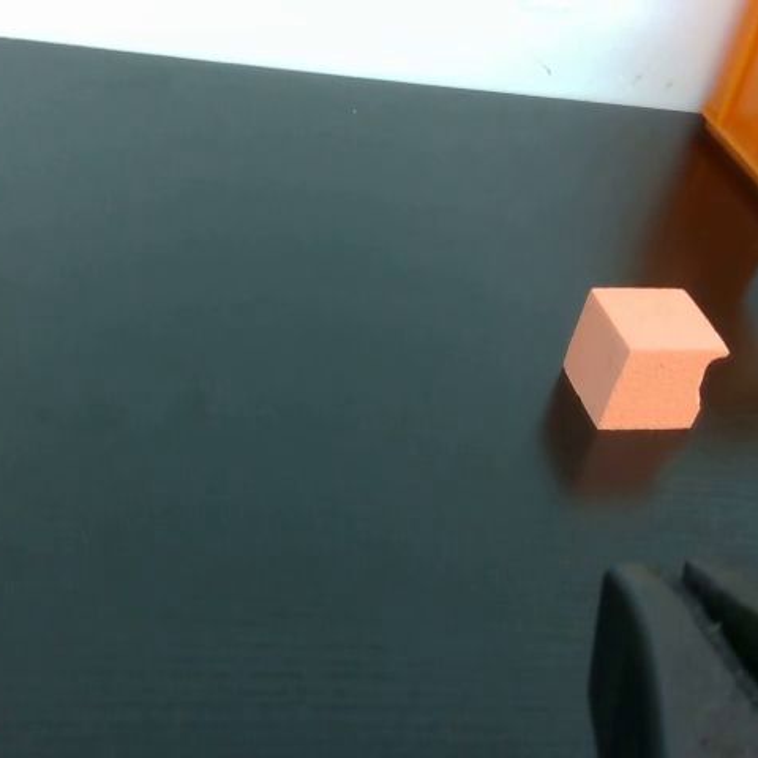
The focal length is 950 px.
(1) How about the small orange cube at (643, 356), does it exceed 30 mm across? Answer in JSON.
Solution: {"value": true}
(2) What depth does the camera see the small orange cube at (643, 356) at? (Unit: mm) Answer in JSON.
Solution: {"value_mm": 330}
